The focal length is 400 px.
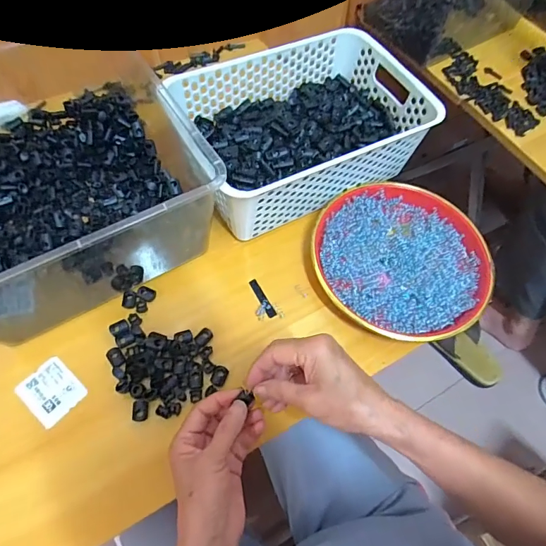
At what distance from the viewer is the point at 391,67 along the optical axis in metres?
0.53

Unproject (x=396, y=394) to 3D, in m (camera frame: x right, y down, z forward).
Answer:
(0.324, 0.320, 1.043)

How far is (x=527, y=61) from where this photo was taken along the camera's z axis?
730mm

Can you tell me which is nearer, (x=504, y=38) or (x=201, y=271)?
(x=201, y=271)

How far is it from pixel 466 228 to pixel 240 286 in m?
0.31

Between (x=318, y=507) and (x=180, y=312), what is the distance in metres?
0.28

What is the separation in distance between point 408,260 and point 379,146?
5.69 inches

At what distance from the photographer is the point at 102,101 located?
52.3 centimetres

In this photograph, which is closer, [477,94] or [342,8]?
[477,94]

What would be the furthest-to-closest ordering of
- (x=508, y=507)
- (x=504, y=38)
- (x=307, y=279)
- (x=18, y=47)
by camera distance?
1. (x=504, y=38)
2. (x=18, y=47)
3. (x=307, y=279)
4. (x=508, y=507)

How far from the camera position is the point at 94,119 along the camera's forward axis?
524 millimetres

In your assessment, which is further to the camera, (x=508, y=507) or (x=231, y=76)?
(x=231, y=76)

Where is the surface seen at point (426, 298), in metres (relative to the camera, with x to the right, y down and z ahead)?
(0.183, 0.031, 0.473)

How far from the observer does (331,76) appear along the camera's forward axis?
0.60 meters

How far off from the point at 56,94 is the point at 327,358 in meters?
0.61

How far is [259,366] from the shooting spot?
0.34 metres

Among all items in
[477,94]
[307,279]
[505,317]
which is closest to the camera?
[307,279]

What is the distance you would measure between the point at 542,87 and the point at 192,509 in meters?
0.82

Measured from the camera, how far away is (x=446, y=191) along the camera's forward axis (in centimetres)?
100.3

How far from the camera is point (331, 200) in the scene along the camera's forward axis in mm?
525

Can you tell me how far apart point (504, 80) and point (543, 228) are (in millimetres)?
281

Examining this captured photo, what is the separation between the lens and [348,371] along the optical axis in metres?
0.32

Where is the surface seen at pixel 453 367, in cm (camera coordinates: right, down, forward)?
(44.6, 23.4, 97.6)
